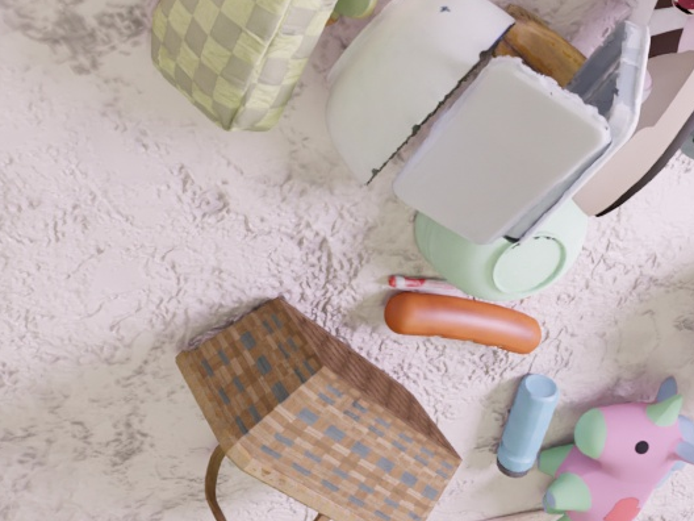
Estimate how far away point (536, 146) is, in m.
0.793
